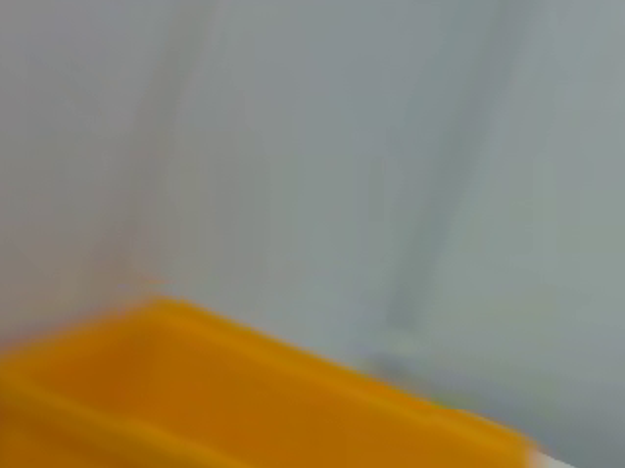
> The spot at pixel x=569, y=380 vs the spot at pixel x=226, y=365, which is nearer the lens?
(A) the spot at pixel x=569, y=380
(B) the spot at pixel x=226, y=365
B
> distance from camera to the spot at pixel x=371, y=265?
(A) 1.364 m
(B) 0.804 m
B
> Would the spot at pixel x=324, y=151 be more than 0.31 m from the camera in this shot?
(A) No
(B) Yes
B
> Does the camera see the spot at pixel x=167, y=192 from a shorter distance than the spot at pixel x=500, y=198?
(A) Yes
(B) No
A
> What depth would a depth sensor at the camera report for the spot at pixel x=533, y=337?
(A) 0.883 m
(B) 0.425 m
A
